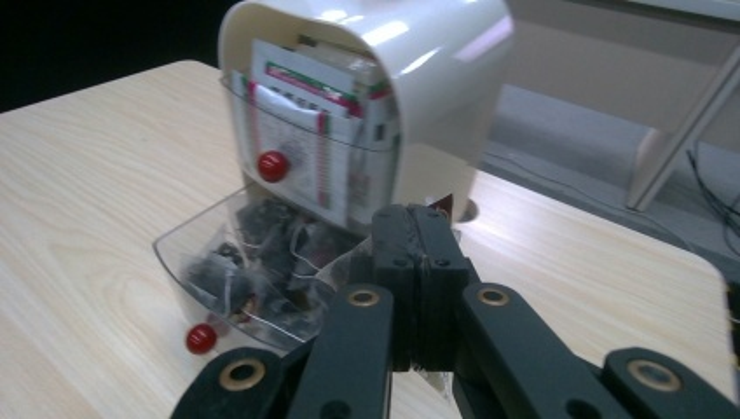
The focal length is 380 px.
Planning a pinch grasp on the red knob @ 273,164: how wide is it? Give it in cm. It measures about 1.6 cm.
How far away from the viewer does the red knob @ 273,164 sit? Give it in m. I'd estimate 0.201 m.
